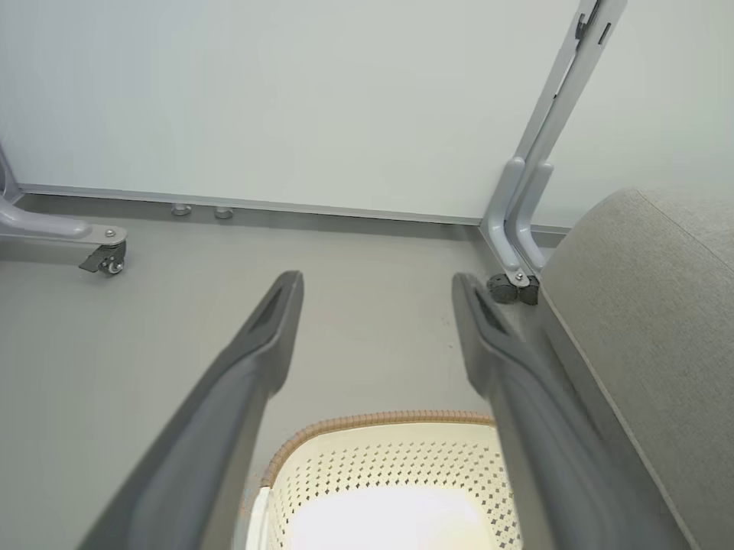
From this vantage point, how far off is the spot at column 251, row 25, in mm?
About 541mm.
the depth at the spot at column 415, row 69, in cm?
Depth: 61.6cm.
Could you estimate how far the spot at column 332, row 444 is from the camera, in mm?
Around 385mm.
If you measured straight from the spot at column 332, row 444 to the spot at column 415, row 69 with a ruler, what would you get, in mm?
580mm
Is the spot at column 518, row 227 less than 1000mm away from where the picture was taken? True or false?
True
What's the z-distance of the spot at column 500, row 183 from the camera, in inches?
I'd say 30.9in.
